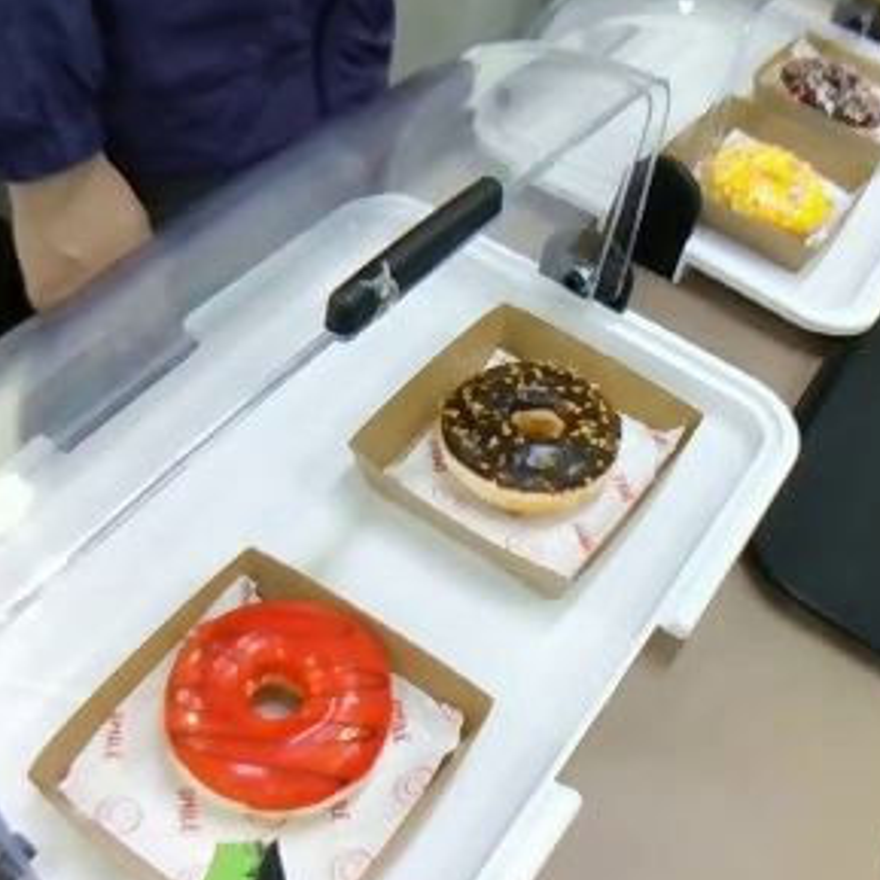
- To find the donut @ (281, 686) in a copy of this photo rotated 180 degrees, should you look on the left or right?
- Right.
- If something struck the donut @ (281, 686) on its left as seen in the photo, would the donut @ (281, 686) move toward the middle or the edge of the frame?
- The middle.
